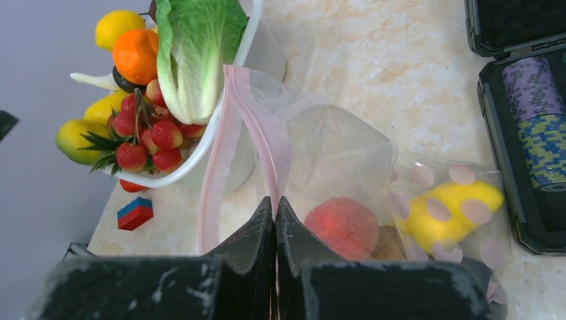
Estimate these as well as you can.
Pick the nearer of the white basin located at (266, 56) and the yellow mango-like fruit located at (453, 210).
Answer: The yellow mango-like fruit
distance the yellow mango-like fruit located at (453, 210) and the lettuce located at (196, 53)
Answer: 33.7 centimeters
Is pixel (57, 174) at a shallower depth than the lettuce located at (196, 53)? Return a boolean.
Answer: False
